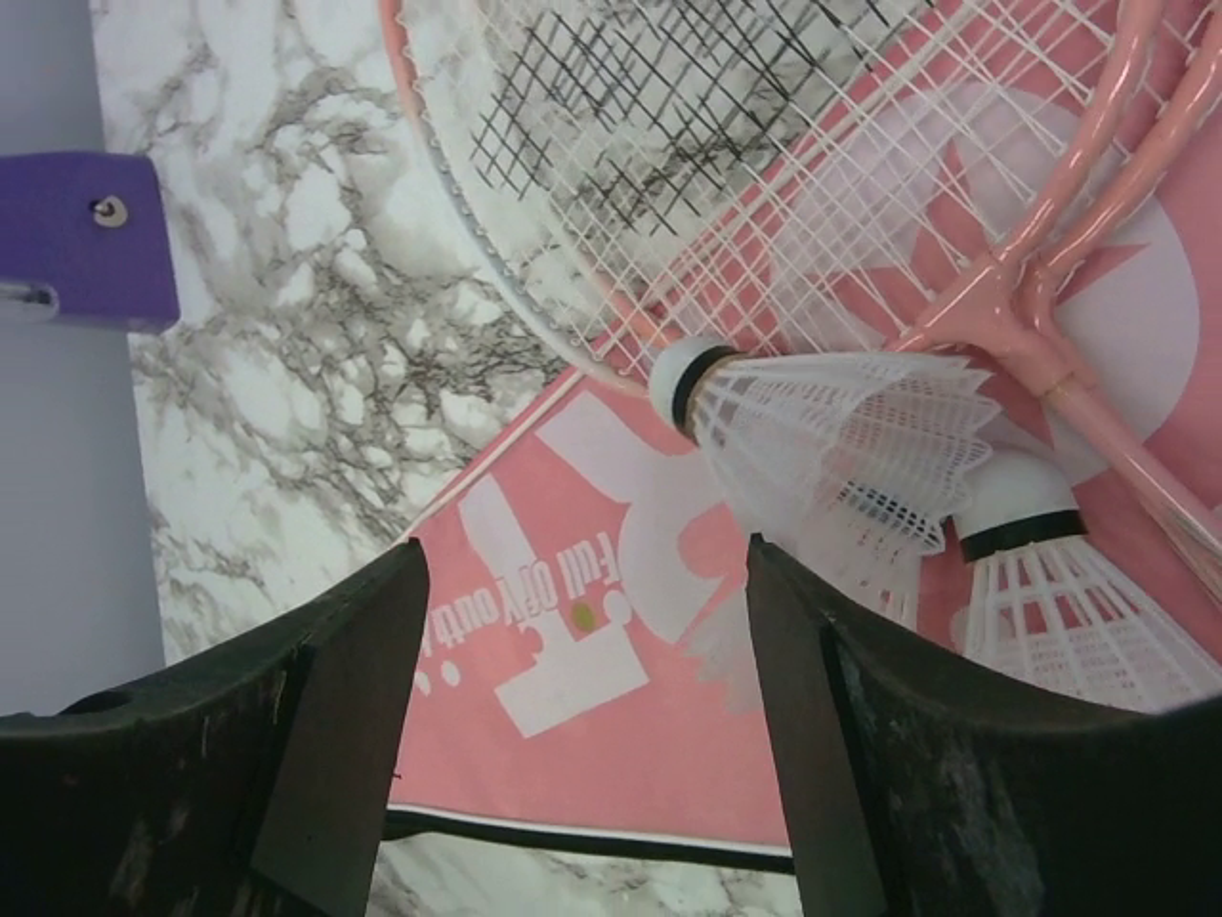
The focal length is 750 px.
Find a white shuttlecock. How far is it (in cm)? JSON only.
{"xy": [842, 453], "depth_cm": 16.9}
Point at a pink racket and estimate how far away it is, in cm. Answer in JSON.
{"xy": [778, 176], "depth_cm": 21.5}
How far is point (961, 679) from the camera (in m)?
0.080
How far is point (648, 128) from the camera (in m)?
0.245
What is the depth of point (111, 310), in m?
0.461
